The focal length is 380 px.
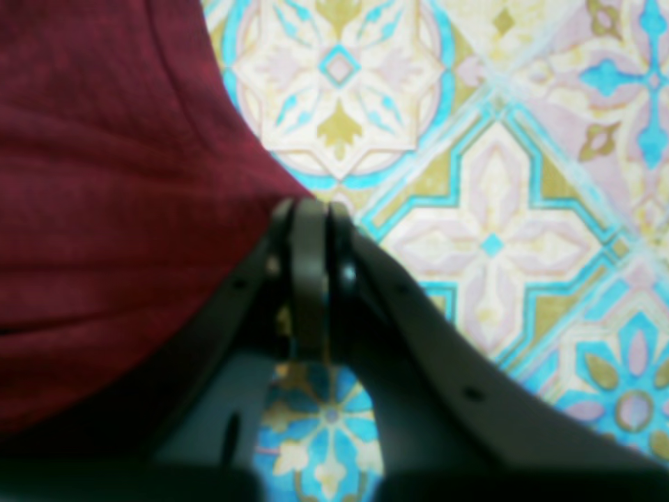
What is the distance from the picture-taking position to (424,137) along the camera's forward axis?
0.146 m

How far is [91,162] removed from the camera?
0.414 feet

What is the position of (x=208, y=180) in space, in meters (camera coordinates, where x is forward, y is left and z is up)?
(0.125, 0.042, 0.024)

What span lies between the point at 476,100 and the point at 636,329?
0.112 meters

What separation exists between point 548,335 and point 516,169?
66 millimetres

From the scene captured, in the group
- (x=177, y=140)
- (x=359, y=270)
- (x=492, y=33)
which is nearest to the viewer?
(x=359, y=270)

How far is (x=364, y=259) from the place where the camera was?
9.2 cm

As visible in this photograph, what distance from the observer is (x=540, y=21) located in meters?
0.149

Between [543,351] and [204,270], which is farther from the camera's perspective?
[543,351]

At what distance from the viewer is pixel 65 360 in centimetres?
12.6

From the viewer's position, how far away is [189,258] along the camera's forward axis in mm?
127

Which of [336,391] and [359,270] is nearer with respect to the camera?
[359,270]

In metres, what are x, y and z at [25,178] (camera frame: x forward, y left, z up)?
(0.130, 0.110, 0.026)

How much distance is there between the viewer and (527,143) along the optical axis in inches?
5.91

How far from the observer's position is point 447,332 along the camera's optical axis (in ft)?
0.235

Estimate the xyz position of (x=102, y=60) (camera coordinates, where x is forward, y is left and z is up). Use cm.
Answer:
(13.0, 8.2, 6.7)

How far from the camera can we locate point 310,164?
0.142 metres

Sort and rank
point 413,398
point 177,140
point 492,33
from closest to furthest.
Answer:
1. point 413,398
2. point 177,140
3. point 492,33

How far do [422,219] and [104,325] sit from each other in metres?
0.120

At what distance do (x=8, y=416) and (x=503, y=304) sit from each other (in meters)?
0.182

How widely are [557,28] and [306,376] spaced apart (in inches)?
6.47

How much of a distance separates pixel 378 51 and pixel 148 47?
0.083 metres
